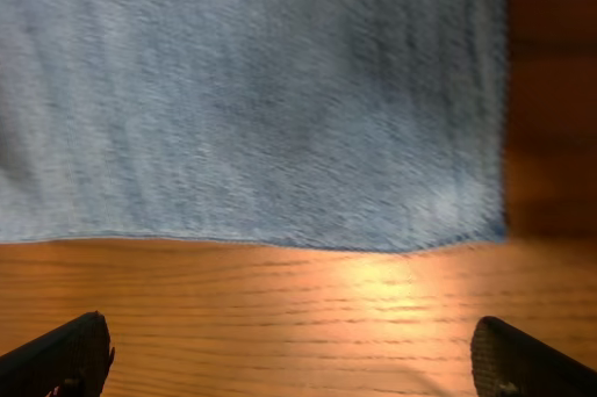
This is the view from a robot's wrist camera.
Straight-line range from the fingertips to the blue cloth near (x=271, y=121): 7.5cm.
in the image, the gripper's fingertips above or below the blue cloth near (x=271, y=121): Below.
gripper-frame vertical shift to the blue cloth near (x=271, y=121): 4.3cm up.
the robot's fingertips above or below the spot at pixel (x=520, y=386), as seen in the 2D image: Above.
